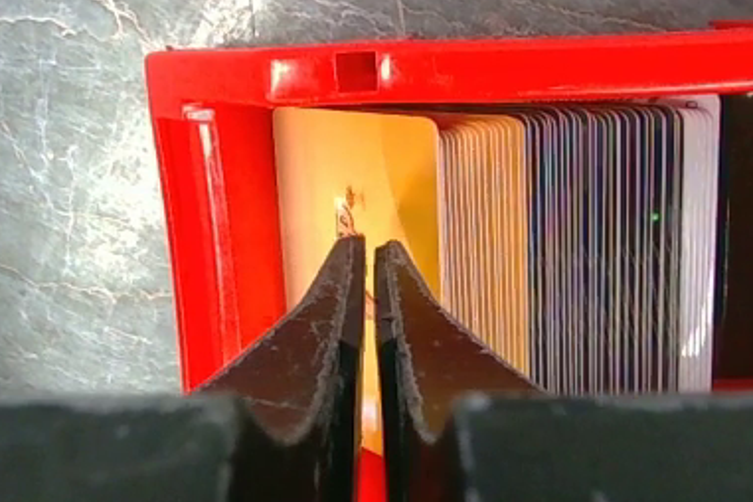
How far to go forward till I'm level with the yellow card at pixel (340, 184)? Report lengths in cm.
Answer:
2.2
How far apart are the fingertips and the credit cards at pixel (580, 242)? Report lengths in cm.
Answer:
4.1
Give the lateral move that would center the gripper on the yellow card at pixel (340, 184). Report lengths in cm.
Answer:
left: 0.6
